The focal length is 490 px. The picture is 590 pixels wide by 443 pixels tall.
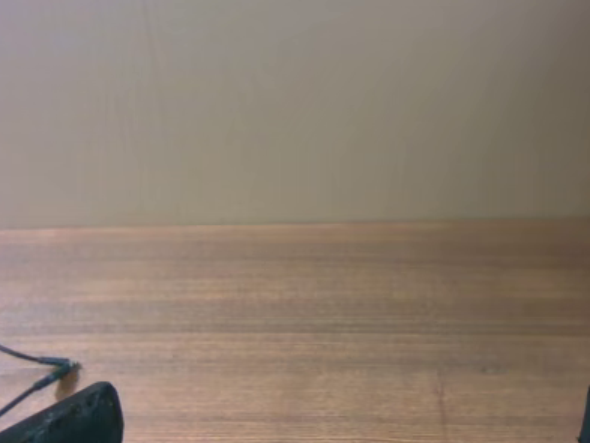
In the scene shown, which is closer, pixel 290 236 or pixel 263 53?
pixel 263 53

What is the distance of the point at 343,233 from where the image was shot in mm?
601

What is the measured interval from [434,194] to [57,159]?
0.472 metres

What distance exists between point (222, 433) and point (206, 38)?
0.418 m

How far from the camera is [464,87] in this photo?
55.1 centimetres

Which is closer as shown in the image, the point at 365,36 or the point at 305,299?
the point at 305,299

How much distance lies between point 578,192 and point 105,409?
642mm

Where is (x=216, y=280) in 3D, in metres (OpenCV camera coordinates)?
(-0.079, 0.061, 0.524)

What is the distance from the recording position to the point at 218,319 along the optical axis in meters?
0.456

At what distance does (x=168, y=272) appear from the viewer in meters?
0.546

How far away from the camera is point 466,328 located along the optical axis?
40.9 cm

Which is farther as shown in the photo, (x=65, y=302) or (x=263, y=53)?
(x=263, y=53)

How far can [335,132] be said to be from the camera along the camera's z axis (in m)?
0.591

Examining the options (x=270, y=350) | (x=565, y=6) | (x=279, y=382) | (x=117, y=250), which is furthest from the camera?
(x=117, y=250)

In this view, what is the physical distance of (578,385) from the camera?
0.335m

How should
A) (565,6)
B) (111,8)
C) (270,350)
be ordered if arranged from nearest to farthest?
(270,350)
(565,6)
(111,8)

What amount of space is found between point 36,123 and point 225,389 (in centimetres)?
43.4

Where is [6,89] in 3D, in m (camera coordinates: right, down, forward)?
(-0.330, -0.153, 0.612)

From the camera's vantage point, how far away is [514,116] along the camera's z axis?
55.8cm

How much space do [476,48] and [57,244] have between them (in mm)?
549

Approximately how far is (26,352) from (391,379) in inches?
12.05

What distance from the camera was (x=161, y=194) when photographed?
649 mm

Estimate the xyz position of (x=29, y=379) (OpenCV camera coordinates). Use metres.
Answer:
(-0.204, 0.123, 0.404)
